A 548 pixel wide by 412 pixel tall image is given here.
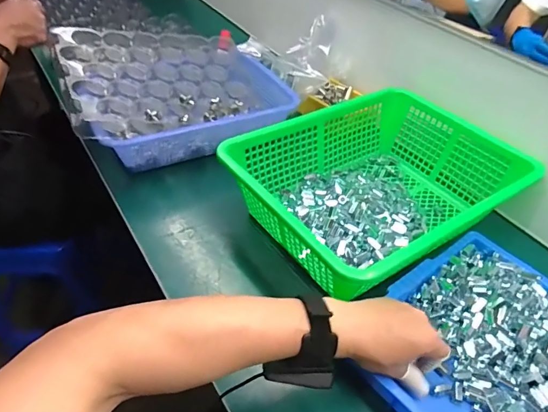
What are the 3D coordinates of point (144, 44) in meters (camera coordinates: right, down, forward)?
(-0.248, -0.304, 0.823)

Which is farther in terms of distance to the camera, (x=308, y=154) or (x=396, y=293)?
(x=308, y=154)

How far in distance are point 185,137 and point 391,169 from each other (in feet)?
1.222

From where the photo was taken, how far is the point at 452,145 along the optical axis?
0.699 m

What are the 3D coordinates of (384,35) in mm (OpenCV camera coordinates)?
(221, -334, 856)

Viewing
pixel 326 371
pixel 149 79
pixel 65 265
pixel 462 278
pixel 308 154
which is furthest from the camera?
pixel 65 265

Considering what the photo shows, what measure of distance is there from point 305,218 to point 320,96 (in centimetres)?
35.4

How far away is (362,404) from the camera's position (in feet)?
1.447

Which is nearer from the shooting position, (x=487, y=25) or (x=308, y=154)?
(x=308, y=154)

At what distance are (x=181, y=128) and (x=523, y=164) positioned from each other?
542 millimetres

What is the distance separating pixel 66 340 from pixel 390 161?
0.639 metres

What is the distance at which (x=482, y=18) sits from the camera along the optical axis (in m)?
1.416

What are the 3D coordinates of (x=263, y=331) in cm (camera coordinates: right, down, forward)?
(-0.9, 10.7, 33.5)

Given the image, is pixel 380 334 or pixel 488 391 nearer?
pixel 380 334

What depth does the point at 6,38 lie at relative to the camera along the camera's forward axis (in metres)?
0.792

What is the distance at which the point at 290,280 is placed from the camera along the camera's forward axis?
22.35 inches

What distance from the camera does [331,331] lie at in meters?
0.355

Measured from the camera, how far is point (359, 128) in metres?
0.754

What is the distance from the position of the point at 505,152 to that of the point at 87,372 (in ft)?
2.096

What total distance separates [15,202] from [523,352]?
2.948 feet

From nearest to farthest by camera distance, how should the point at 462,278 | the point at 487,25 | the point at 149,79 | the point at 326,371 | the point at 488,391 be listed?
the point at 326,371 → the point at 488,391 → the point at 462,278 → the point at 149,79 → the point at 487,25

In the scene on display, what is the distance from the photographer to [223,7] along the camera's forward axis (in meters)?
1.267

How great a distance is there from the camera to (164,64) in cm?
82.5
